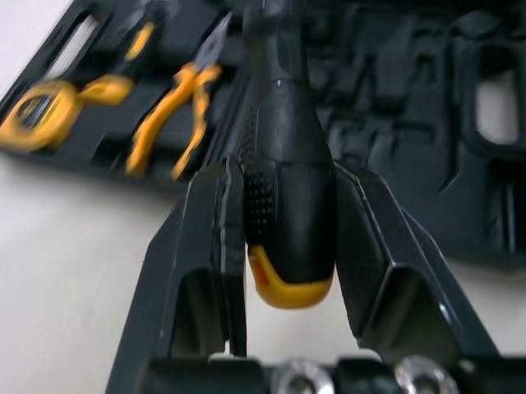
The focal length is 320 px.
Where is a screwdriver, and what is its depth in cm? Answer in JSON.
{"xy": [285, 155], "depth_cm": 8.1}
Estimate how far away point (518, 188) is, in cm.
18.1
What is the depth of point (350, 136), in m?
0.199
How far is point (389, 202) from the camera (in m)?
0.068
